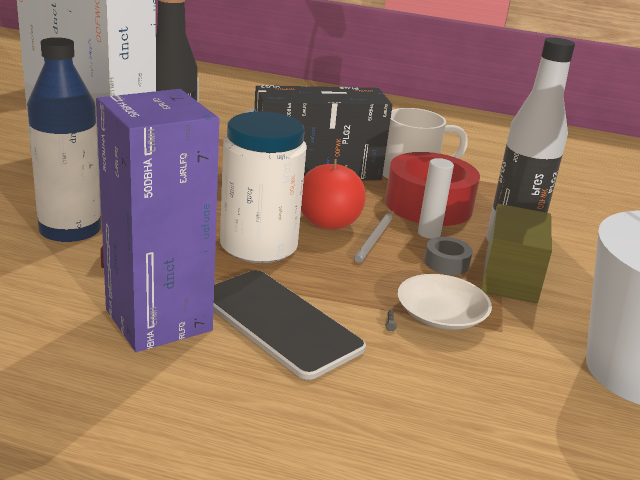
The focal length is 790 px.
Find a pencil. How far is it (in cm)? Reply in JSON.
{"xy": [373, 237], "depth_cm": 86.3}
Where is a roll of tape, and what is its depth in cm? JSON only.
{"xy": [448, 255], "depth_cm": 82.3}
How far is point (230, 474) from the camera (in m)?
0.56
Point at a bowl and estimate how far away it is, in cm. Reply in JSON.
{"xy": [444, 301], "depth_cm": 77.2}
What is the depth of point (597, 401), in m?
0.67
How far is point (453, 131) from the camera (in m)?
1.02
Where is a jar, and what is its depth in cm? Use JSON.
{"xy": [262, 186], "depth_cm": 76.3}
